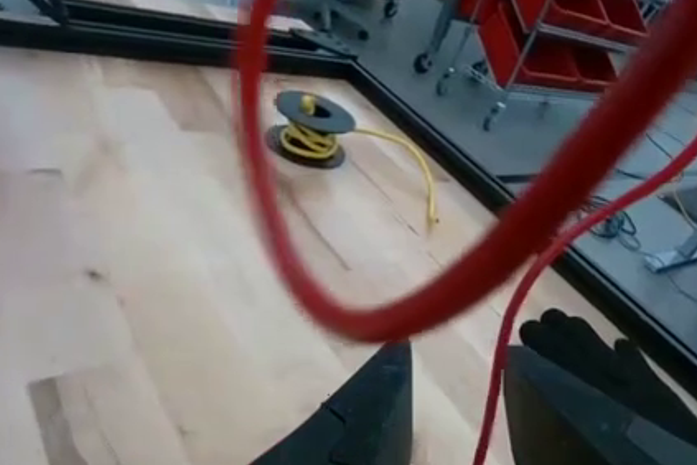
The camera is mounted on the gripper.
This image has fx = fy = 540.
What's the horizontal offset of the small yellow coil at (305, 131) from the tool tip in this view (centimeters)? Left: 9.5 cm.
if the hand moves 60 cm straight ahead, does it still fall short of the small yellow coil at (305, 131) No.
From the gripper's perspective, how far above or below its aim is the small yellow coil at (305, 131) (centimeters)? Up: 1.3 cm.
